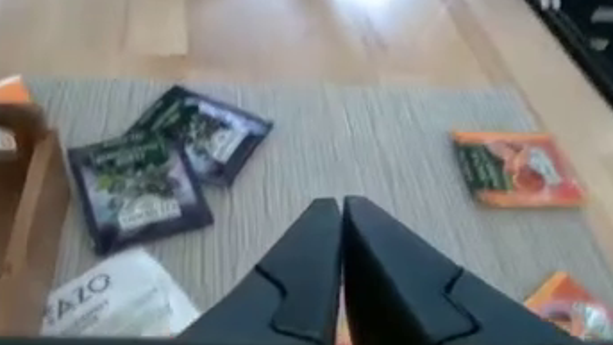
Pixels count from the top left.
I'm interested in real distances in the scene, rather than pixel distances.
The estimated distance from the spot at (227, 61) to the spot at (184, 247) is 16.7cm.
The scene depth at the spot at (197, 143) is 35.6cm.
The nearer to the camera, of the spot at (184, 247) and the spot at (565, 58), is the spot at (184, 247).
